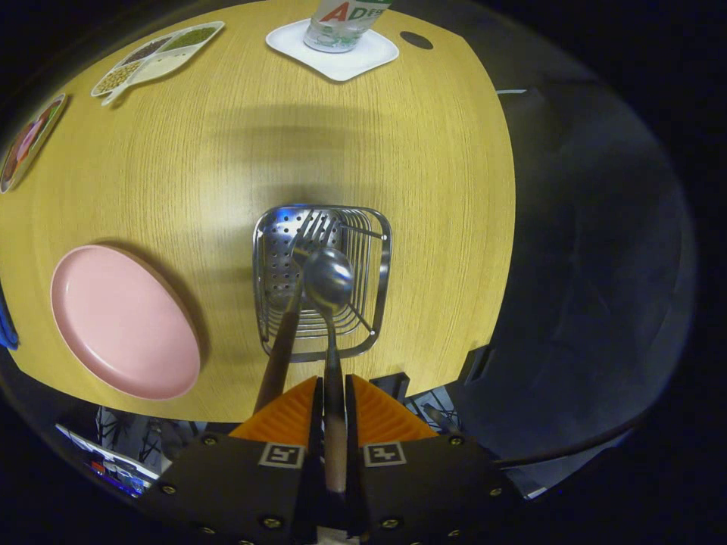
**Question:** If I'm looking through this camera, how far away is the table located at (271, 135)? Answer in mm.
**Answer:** That's 183 mm.

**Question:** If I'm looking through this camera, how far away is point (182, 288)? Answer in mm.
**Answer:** That's 190 mm.

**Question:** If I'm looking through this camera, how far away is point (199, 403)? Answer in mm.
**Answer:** That's 225 mm.

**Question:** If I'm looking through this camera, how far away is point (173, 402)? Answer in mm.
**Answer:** That's 211 mm.

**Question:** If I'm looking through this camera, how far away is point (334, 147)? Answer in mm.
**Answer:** That's 208 mm.

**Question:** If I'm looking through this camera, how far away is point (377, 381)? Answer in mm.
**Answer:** That's 301 mm.

